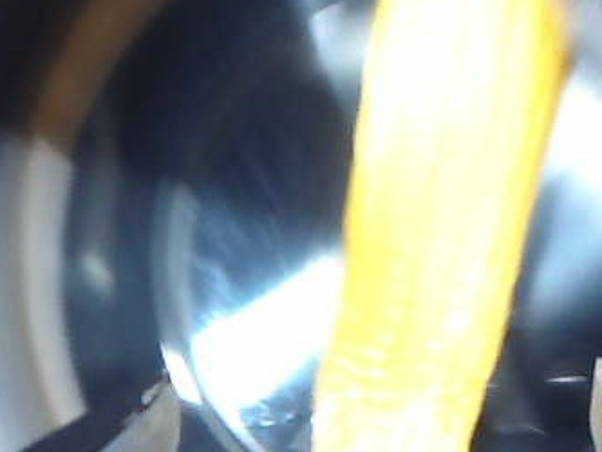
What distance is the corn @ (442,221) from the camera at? 161 millimeters
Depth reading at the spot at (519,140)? 156 millimeters
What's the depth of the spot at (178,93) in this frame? 221 millimeters
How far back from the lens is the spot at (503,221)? 160 millimeters
